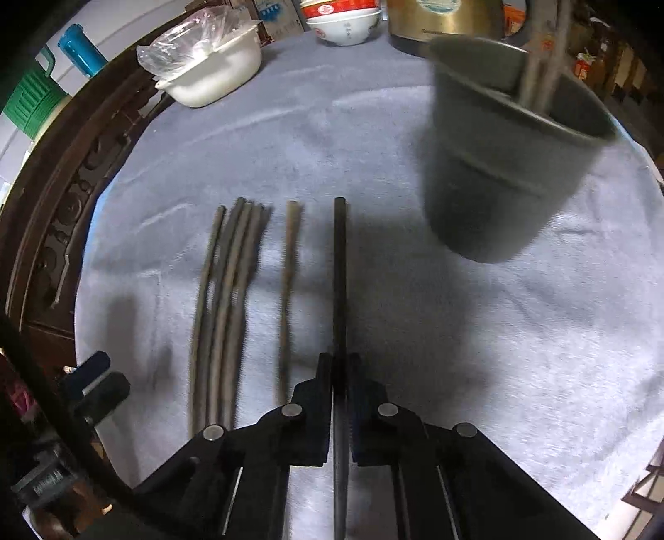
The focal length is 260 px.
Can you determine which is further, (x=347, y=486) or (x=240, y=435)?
(x=347, y=486)

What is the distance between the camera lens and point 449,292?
0.129 metres

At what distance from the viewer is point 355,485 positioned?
11.0 centimetres

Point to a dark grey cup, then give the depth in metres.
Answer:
(506, 166), 0.062 metres

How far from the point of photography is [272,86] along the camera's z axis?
24.4 centimetres

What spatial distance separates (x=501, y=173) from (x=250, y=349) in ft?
0.504

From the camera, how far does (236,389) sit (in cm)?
14.1

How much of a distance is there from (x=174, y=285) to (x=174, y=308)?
0.77 inches

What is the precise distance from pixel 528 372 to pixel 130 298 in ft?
1.046

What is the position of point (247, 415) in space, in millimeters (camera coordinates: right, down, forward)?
(-53, 74, 135)

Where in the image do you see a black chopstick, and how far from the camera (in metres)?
[339, 270], 0.142 metres

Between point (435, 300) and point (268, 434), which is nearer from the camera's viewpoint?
point (268, 434)

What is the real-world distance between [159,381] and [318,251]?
0.159 m

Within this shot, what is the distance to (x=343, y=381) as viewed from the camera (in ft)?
0.387

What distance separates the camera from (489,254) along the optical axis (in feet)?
0.387

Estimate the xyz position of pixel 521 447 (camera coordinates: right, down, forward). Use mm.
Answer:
(103, 86, 94)

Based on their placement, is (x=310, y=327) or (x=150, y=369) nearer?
(x=310, y=327)

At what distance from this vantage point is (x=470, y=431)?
65mm

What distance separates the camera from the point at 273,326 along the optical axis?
0.146 m
